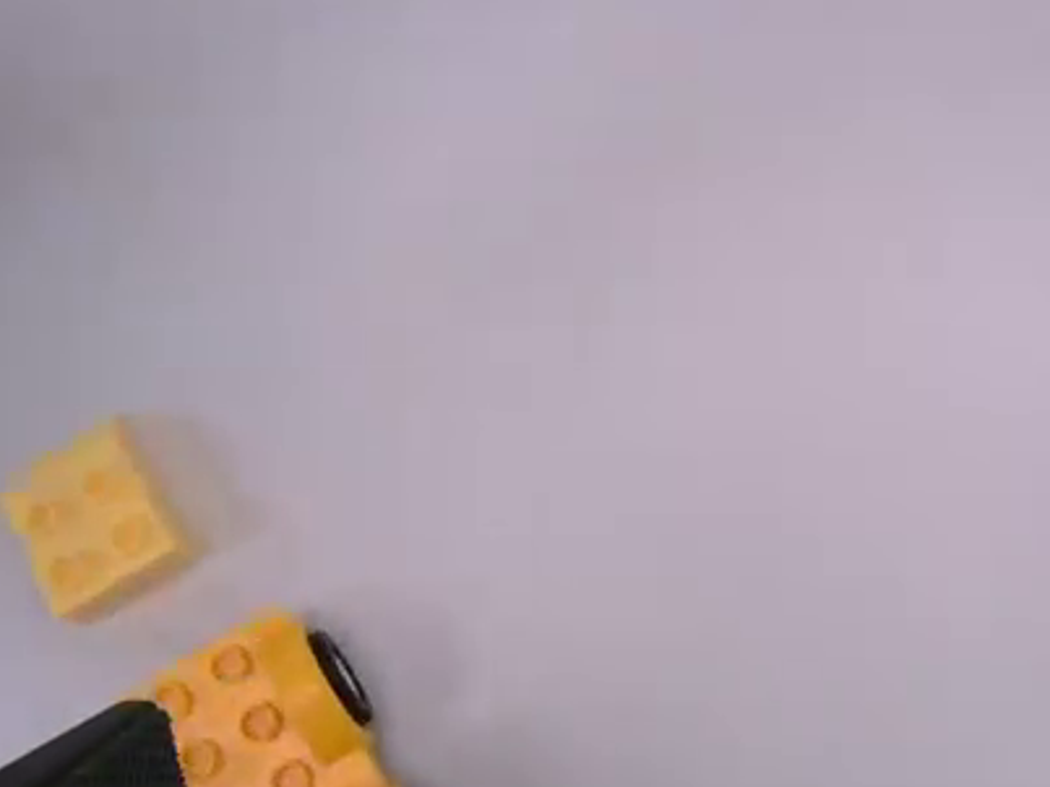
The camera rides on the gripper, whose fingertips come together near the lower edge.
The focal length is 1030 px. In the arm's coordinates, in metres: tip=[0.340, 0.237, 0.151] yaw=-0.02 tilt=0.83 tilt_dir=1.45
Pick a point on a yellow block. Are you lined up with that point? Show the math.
Yellow block: pixel (97, 519)
Spot straight below the gripper: (596, 769)
Gap right in the image: about -0.128 m
Gap up in the image: about 0.058 m
Image right, in the arm's axes = (cos(yaw), sin(yaw)) = (cos(-0.02), sin(-0.02)) = (1.000, -0.020)
Image up, in the arm's axes = (-sin(yaw), cos(yaw)) = (0.020, 1.000)
Move = gap right * image right + gap up * image up = -0.128 * (1.000, -0.020) + 0.058 * (0.020, 1.000) = (-0.127, 0.061) m
New position = tip + move = (0.340, 0.237) + (-0.127, 0.061) = (0.213, 0.298) m
Length of the move = sqrt((-0.127)^2 + 0.061^2) = 0.141 m
Lined up (within 0.02 m)? 0.141 >= 0.02, so no
